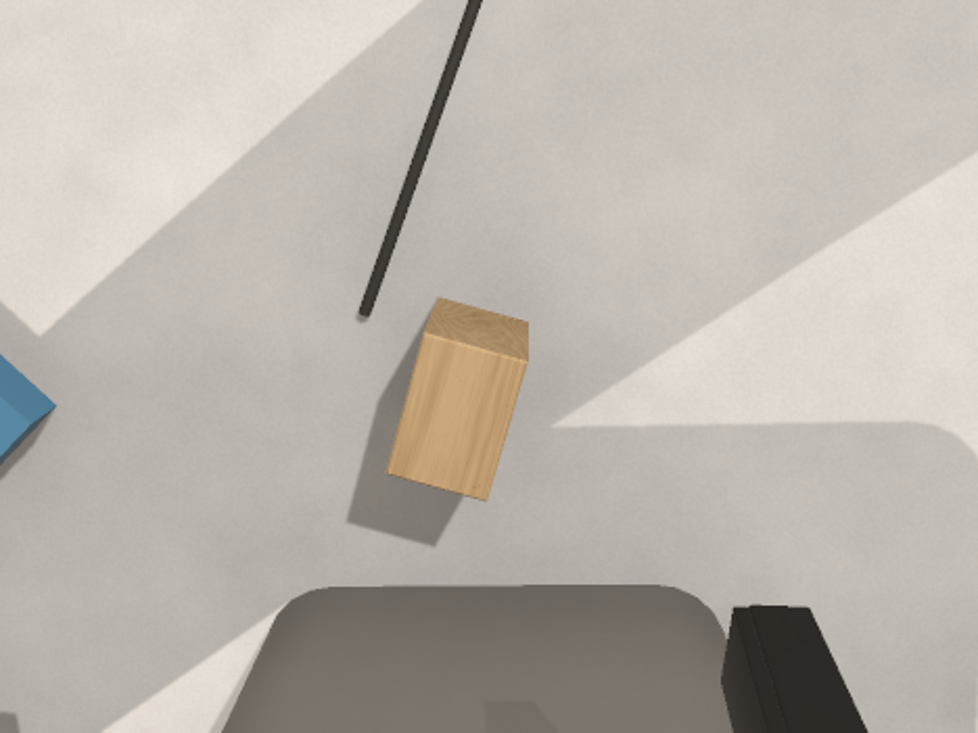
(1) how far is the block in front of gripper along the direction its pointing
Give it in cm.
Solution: 8.0 cm
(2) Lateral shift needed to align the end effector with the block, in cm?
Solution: right 1.0 cm
